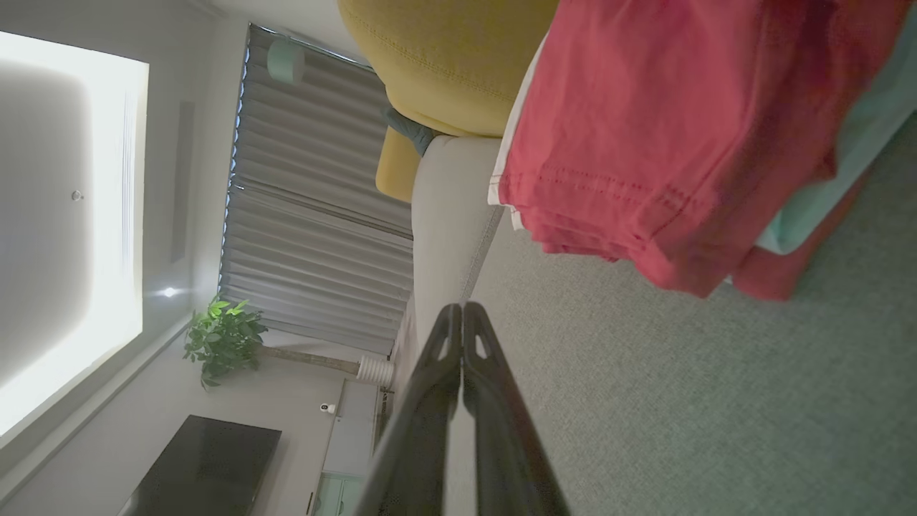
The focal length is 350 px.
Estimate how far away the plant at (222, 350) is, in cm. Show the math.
True size ≈ 71.8 cm
Opposite edges: (214, 385), (233, 307)
Apparent size = sqrt((233 - 214)^2 + (385 - 307)^2) = 80 px
Distance = focal length * true size / apparent size = 350 * 71.8 / 80 = 314.1 cm
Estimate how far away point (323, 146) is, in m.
3.484
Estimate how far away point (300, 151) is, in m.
3.475
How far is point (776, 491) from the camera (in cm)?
10.9
